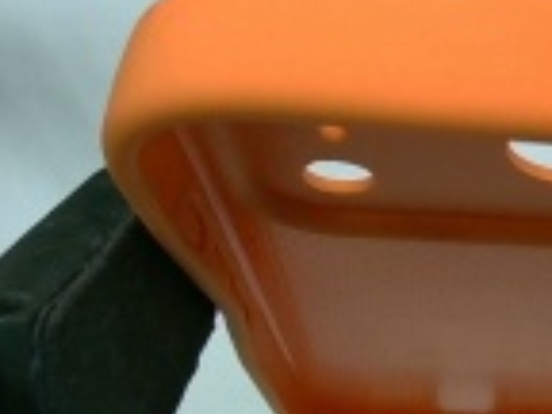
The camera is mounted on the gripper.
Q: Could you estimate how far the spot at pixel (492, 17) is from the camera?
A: 0.053 m.
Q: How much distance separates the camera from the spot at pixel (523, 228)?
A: 0.081 m.
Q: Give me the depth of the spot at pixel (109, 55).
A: 0.452 m.
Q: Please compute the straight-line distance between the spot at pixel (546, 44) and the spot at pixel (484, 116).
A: 0.007 m.
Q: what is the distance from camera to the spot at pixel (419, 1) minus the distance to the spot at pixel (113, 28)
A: -0.412 m.
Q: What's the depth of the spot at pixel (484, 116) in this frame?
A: 0.051 m.
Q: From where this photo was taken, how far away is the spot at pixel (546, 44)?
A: 0.052 m.
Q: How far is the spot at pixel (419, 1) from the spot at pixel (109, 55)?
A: 0.414 m.
